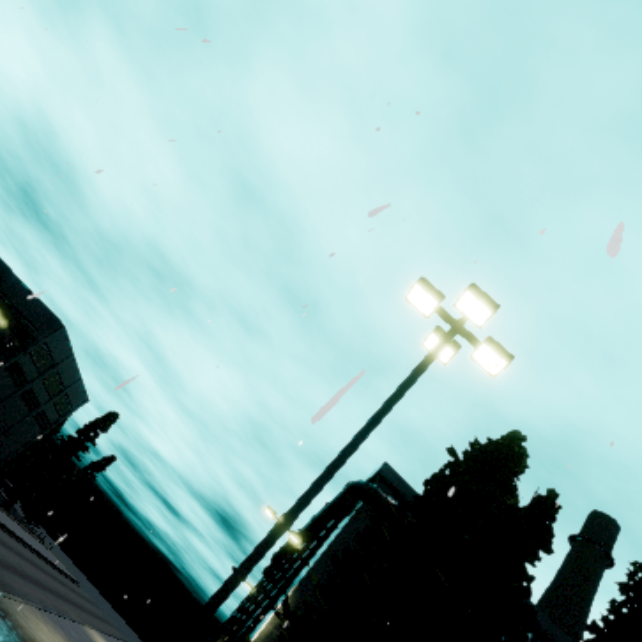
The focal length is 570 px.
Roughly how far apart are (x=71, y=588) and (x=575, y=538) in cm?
5921

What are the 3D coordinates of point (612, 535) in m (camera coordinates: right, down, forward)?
(22.04, 15.65, 41.30)

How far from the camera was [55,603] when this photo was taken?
44.7 m

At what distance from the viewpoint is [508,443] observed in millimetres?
22456

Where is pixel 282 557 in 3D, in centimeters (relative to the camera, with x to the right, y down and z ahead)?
(-272, 2120, 5541)

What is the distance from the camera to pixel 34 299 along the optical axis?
70.0 meters

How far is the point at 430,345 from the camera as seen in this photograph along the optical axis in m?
12.1

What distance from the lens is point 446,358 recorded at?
12011mm

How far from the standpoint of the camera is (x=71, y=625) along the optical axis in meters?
39.3

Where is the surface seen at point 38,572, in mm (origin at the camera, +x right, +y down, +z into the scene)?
(-22058, 19821, 52067)

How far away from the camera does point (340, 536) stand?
31355 mm

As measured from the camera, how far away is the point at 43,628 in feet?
92.3

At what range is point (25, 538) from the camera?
65.3 m
